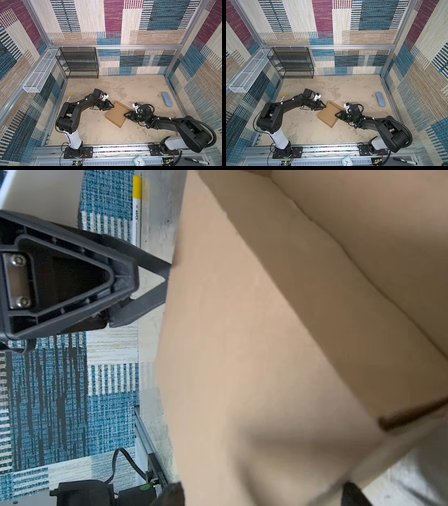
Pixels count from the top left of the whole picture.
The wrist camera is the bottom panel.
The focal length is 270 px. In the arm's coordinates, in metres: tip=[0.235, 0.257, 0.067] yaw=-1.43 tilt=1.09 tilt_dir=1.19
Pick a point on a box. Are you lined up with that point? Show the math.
Box: pixel (255, 356)
Where the gripper would land if it went straight down: (257, 500)
Gap right in the image ≈ -0.002 m
Gap up in the image ≈ 0.047 m
Image right, in the arm's axes = (cos(yaw), sin(yaw)) = (cos(-1.43), sin(-1.43)) = (0.140, -0.990)
Image up, in the arm's axes = (-sin(yaw), cos(yaw)) = (0.990, 0.140)
Move = gap right × image right + gap up × image up = -0.002 × (0.140, -0.990) + 0.047 × (0.990, 0.140) = (0.046, 0.009) m
Target = tip + move = (0.235, 0.257) + (0.046, 0.009) = (0.281, 0.266) m
Distance to move = √(0.046² + 0.009²) = 0.047 m
Lined up (within 0.02 m)? 0.047 ≥ 0.02, so no
